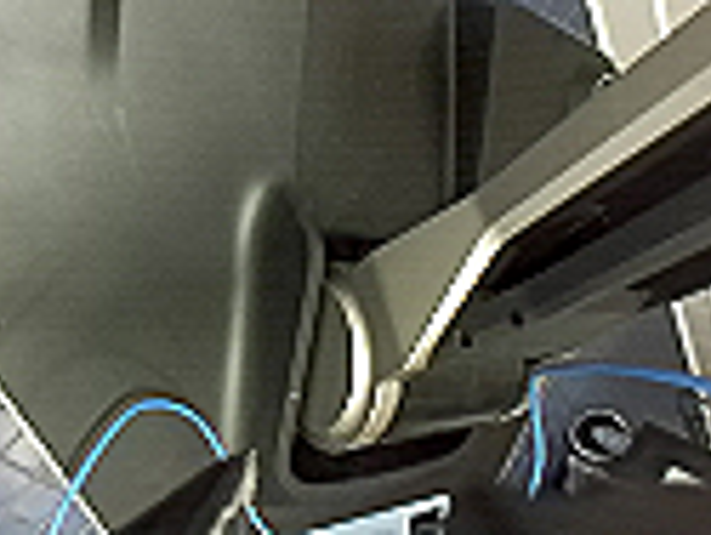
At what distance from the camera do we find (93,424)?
0.292 metres

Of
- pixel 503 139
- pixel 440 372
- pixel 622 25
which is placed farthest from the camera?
pixel 622 25

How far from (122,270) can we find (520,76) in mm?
393

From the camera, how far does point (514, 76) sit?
485mm

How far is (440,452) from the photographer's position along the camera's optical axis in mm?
454

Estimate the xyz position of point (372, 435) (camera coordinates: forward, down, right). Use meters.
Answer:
(0.316, 0.104, 0.010)

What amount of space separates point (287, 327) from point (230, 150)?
12.2 cm

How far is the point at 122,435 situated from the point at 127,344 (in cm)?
5.8

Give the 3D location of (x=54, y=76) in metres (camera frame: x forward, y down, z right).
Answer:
(0.266, -0.104, -0.164)

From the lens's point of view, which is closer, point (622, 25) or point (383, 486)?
point (383, 486)

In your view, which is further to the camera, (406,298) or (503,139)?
(503,139)

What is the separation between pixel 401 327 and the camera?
301mm

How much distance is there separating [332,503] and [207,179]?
0.897 feet

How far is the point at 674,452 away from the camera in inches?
45.67

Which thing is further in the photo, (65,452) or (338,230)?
(338,230)

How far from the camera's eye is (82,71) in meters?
0.274

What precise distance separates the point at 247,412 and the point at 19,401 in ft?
0.463

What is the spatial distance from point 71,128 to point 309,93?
0.614 ft

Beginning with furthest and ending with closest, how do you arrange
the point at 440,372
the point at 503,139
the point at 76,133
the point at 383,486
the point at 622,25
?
the point at 622,25 > the point at 503,139 > the point at 383,486 > the point at 440,372 > the point at 76,133

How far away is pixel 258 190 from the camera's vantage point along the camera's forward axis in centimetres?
34.2

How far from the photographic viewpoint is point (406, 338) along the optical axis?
0.297 metres

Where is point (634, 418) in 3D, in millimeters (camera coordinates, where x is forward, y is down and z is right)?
(1556, 446, 818)

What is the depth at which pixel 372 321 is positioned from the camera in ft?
1.039
